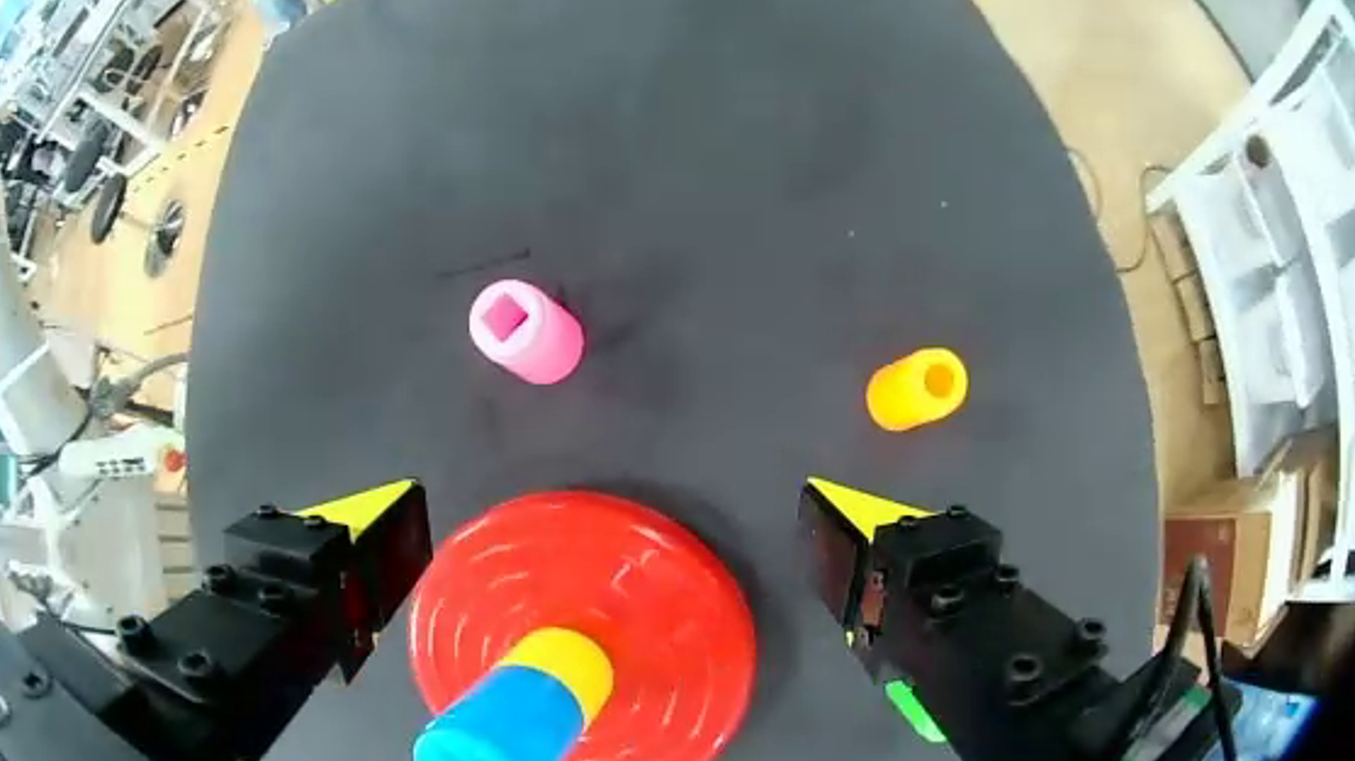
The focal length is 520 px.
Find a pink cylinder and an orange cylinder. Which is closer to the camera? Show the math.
Pink cylinder: at (521, 327), depth ≈ 22.6 cm
Orange cylinder: at (915, 387), depth ≈ 17.4 cm
Compare the depths: 17.4 < 22.6
Closer: orange cylinder
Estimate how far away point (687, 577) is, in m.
0.193
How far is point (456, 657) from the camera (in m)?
0.195
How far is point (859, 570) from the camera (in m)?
0.077
